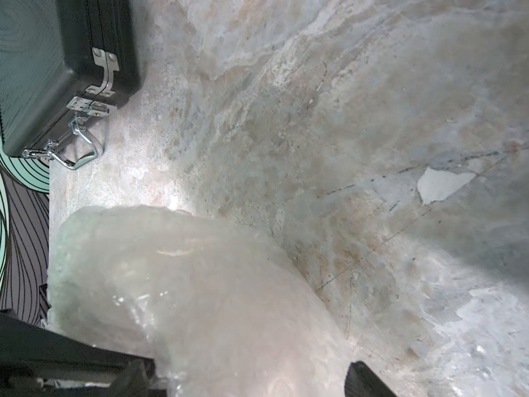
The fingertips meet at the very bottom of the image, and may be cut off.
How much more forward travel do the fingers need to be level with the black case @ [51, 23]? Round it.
23 centimetres
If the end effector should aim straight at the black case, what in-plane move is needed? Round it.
left: 18 centimetres, then up: 13 centimetres
